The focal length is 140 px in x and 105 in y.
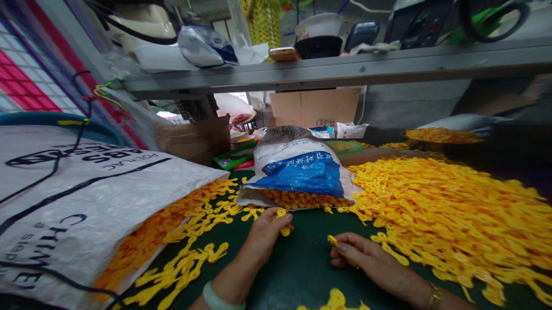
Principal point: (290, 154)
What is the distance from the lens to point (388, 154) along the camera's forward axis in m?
0.641

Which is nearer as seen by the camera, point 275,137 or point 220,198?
point 220,198

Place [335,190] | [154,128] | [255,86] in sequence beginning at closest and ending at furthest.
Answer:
[335,190], [154,128], [255,86]

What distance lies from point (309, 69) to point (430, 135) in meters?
0.886

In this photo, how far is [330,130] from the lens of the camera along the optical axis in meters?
1.839

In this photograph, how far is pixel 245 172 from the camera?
0.661 meters

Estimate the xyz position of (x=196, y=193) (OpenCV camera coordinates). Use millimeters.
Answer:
(-332, 182, 481)

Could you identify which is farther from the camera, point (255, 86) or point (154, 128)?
point (255, 86)

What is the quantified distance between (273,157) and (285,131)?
0.236m

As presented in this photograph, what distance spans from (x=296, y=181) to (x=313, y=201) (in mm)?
160

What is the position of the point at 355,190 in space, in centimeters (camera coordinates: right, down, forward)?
(20.9, 15.3, 43.8)

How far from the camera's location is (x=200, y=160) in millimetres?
631

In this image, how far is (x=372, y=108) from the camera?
2111 millimetres

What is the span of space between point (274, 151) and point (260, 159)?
7.1 cm

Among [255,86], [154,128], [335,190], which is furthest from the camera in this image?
[255,86]

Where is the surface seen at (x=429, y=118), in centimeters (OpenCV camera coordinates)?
(197.5, -68.3, 195.1)

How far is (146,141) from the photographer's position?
19.09 inches

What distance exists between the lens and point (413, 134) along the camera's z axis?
849 mm

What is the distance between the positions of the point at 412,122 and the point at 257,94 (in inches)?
96.18

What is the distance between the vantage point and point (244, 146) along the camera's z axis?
0.807m

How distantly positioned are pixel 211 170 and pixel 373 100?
243.9cm

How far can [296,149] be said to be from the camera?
465mm
